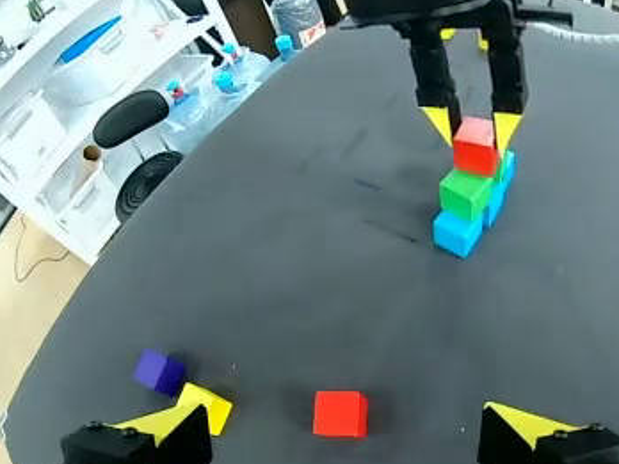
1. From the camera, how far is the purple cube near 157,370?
0.278 m
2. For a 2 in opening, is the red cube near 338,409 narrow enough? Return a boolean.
true
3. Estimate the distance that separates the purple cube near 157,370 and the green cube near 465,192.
0.281 m
